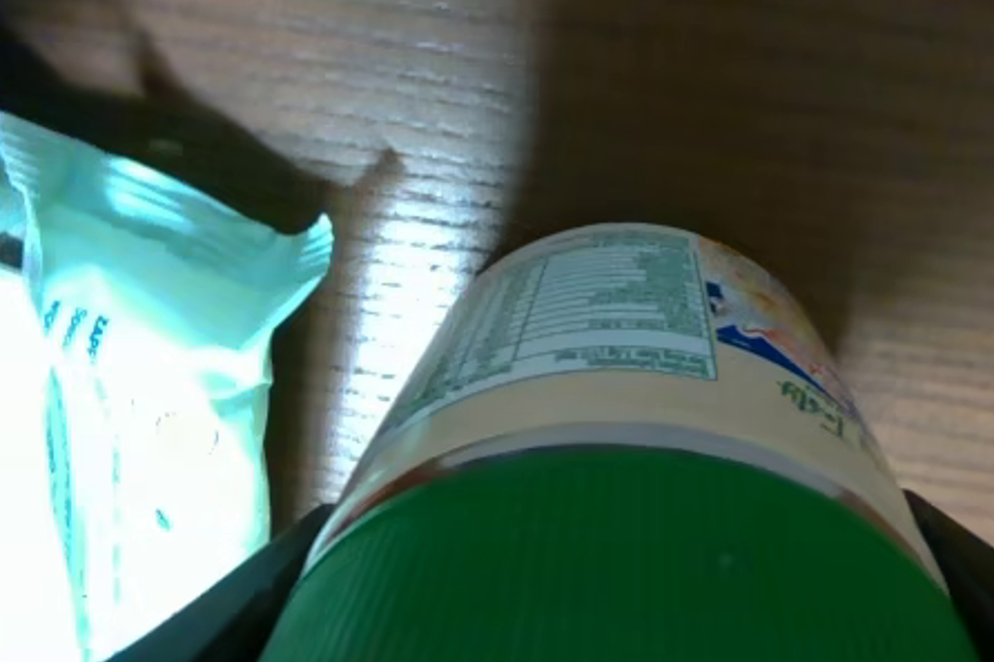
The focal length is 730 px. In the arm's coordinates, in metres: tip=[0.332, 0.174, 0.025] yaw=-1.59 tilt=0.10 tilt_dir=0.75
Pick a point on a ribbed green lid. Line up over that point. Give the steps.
Ribbed green lid: at (578, 571)
Spot straight below the gripper: (618, 427)
Gap right in the picture ≈ 0.000 m
Gap up in the picture ≈ 0.028 m (measured parallel to the ground, though from here the point appears below the landing spot)
Picture right, in the arm's axes = (cos(yaw), sin(yaw)) = (cos(-1.59), sin(-1.59)) = (-0.019, -1.000)
Picture up, in the arm's axes = (-sin(yaw), cos(yaw)) = (1.000, -0.019)
Move = gap right × picture right + gap up × picture up = 0.000 × (-0.019, -1.000) + 0.028 × (1.000, -0.019) = (0.028, -0.001) m
New position = tip + move = (0.332, 0.174) + (0.028, -0.001) = (0.360, 0.173) m
Length of the move = √(0.028² + (-0.001)²) = 0.028 m
Lined up before the move (within 0.02 m)? 0.028 ≥ 0.02, so no
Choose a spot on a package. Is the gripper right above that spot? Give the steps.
Package: at (157, 288)
Spot straight below the gripper: (618, 427)
Gap right in the picture ≈ -0.061 m
Gap up in the picture ≈ 0.033 m
Picture right, in the arm's axes = (cos(yaw), sin(yaw)) = (cos(-1.59), sin(-1.59)) = (-0.019, -1.000)
Picture up, in the arm's axes = (-sin(yaw), cos(yaw)) = (1.000, -0.019)
Move = gap right × picture right + gap up × picture up = -0.061 × (-0.019, -1.000) + 0.033 × (1.000, -0.019) = (0.034, 0.060) m
New position = tip + move = (0.332, 0.174) + (0.034, 0.060) = (0.366, 0.234) m
Length of the move = √(0.034² + 0.060²) = 0.069 m
Lined up (within 0.02 m)? 0.069 ≥ 0.02, so no
